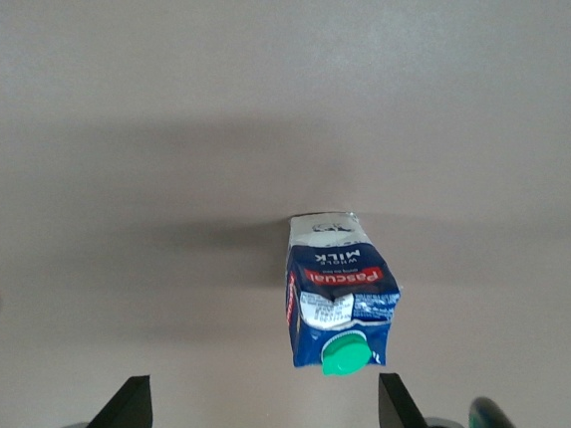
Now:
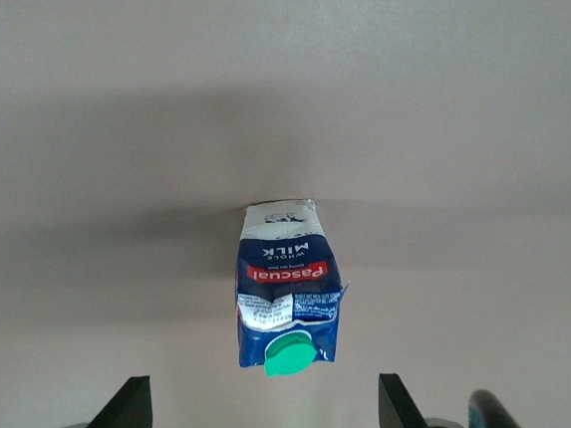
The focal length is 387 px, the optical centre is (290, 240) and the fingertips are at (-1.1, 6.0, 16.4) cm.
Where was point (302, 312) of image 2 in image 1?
[361, 312]
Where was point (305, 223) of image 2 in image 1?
[353, 233]
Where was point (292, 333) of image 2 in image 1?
[349, 334]
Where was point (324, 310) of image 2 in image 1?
[382, 311]
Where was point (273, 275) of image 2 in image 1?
[329, 278]
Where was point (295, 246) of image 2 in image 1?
[346, 253]
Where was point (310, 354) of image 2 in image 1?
[365, 356]
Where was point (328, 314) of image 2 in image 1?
[386, 315]
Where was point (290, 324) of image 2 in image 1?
[349, 324]
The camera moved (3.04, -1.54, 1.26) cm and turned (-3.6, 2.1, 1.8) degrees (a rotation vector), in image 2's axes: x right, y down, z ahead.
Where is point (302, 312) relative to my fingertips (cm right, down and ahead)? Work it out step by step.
Match in image 1: (361, 312)
Lens distortion: small
With the camera's turn undone = (361, 312) rotated by (3.6, -2.1, -1.8) degrees = (348, 285)
Disparity in x = 348 - 302 = 46 px
Pixels from centre = 348 - 290 = 58 px
Depth = (focal length · move right - pixels from centre · move ahead) / disparity = (387 · 3.04 - 58 · 1.26) / 46 = (1176.48 - 73.08) / 46 = 1103.4 / 46 = 24.0 cm
Right of the camera = (x - centre x) · depth / focal length = (302 - 290) · 24.0 / 387 = 0.7 cm
Down from the camera = (y - centre y) · depth / focal length = (312 - 240) · 24.0 / 387 = 4.5 cm
Offset = (right, down, depth) - fingertips = (0.7, 4.5, 24.0) - (-1.1, 6.0, 16.4) = (1.8, -1.5, 7.6) cm
Between the fingers? no
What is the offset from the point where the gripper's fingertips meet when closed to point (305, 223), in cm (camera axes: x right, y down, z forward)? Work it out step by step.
Match in image 1: (353, 233)
Lens distortion: small
With the camera's turn undone = (353, 233) rotated by (3.6, -2.1, -1.8) degrees = (338, 207)
Disparity in x = 338 - 305 = 33 px
Pixels from centre = 338 - 290 = 48 px
Depth = (focal length · move right - pixels from centre · move ahead) / disparity = (387 · 3.04 - 48 · 1.26) / 33 = (1176.48 - 60.48) / 33 = 1116 / 33 = 33.8 cm
Right of the camera = (x - centre x) · depth / focal length = (305 - 290) · 33.8 / 387 = 1.3 cm
Down from the camera = (y - centre y) · depth / focal length = (223 - 240) · 33.8 / 387 = -1.5 cm
Offset = (right, down, depth) - fingertips = (1.3, -1.5, 33.8) - (-1.1, 6.0, 16.4) = (2.4, -7.5, 17.4) cm
Between the fingers? no
